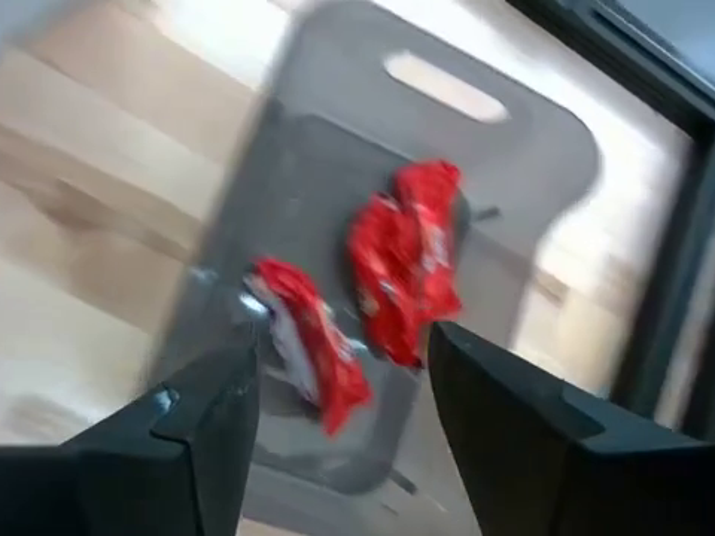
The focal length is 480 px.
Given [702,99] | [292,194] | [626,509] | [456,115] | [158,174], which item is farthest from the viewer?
[702,99]

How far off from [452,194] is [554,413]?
0.626ft

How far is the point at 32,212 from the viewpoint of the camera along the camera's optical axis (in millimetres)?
206

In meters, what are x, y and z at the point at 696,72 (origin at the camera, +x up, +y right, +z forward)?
(0.125, 0.214, 0.327)

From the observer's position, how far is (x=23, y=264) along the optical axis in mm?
203

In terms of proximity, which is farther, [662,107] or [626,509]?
[662,107]

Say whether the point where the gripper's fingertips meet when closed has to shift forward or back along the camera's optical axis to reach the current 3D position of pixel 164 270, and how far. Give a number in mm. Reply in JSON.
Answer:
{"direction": "forward", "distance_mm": 114}

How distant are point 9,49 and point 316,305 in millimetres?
186

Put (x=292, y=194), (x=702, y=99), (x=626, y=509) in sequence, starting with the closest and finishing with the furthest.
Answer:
(x=626, y=509)
(x=292, y=194)
(x=702, y=99)

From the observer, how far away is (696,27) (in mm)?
347

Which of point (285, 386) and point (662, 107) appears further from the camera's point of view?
point (662, 107)

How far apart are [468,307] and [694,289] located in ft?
0.473

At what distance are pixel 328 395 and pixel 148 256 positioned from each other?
107 millimetres

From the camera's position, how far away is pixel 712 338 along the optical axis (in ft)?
1.042

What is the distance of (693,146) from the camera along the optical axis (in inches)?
13.49

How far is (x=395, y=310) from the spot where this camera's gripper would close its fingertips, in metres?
0.119

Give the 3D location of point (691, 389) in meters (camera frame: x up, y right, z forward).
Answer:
(-0.072, 0.199, 0.309)

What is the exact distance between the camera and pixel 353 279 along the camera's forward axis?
0.834 feet

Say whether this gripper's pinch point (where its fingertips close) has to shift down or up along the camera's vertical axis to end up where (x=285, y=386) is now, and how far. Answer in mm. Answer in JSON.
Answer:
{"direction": "down", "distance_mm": 40}

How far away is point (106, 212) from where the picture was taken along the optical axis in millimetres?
217

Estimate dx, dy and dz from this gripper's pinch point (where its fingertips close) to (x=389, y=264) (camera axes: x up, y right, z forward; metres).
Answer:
(0.020, 0.015, 0.124)

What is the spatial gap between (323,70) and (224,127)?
0.064 metres

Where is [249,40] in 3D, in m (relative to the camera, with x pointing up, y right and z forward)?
(0.119, -0.057, 0.248)

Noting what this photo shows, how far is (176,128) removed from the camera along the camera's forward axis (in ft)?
0.759

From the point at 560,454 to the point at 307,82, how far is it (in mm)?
232

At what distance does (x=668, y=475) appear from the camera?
0.052m

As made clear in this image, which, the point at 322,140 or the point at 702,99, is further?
the point at 702,99
